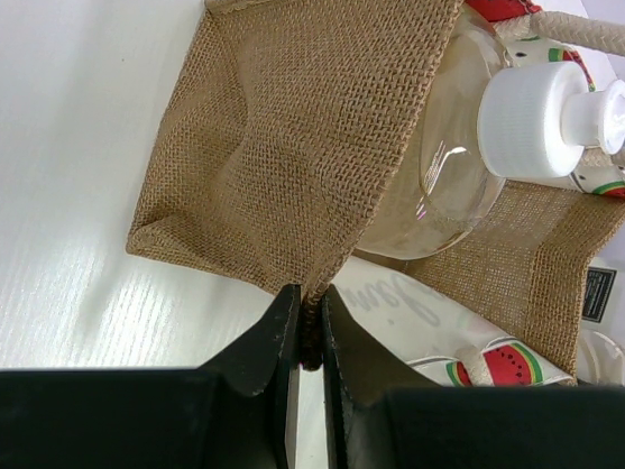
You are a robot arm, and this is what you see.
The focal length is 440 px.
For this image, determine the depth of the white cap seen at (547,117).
11.0 cm, roughly.
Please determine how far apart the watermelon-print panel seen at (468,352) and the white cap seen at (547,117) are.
Somewhere around 15.6 cm.
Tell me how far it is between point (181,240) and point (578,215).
The distance is about 22.4 cm.
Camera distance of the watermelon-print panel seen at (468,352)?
It's about 23.4 cm away.
